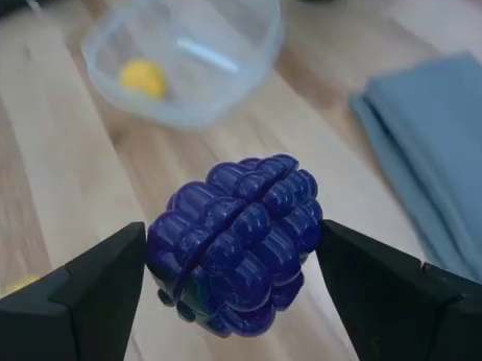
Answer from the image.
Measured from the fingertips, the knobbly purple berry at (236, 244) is 1.6 cm away.
